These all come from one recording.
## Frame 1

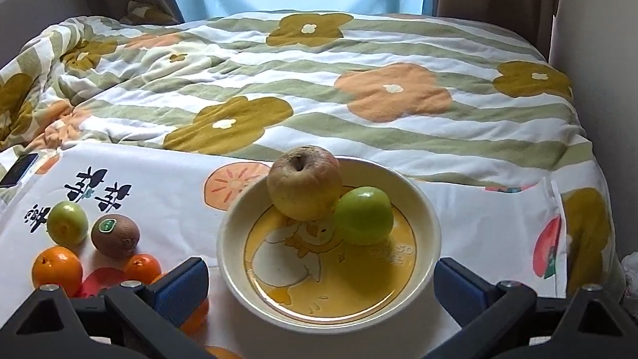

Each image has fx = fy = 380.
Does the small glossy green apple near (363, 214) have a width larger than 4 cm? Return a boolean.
true
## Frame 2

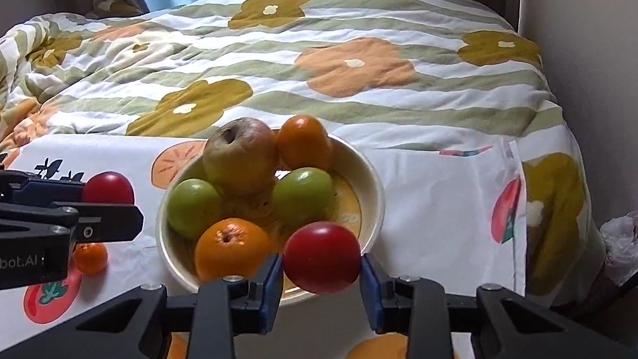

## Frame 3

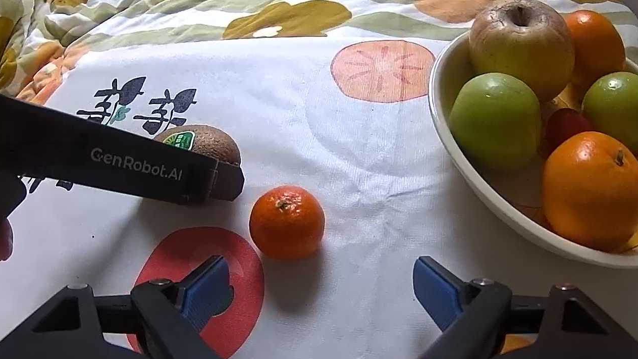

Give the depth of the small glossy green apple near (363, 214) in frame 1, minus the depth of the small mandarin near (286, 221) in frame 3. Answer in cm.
14.7 cm
